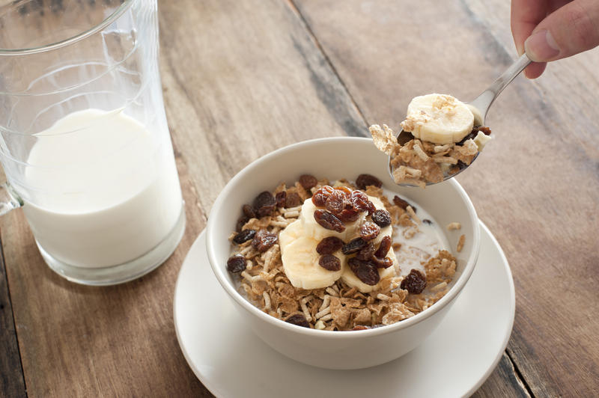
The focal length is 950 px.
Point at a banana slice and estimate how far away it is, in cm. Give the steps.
Position in the image: (438, 119)
Edges: (406, 116), (473, 122)
Apparent span = sqrt((473 - 406)^2 + (122 - 116)^2) = 67 px
True span ≈ 3.2 cm
Depth = focal length * true span / apparent span = 950 * 3.2 / 67 = 45.4 cm
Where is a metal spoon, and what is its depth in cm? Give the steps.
Position in the image: (477, 107)
Edges: (391, 179), (529, 59)
Apparent span = sqrt((529 - 391)^2 + (179 - 59)^2) = 183 px
True span ≈ 9.0 cm
Depth = focal length * true span / apparent span = 950 * 9.0 / 183 = 46.7 cm
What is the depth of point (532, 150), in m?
0.57
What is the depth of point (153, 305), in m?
0.51
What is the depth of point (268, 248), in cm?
47.0
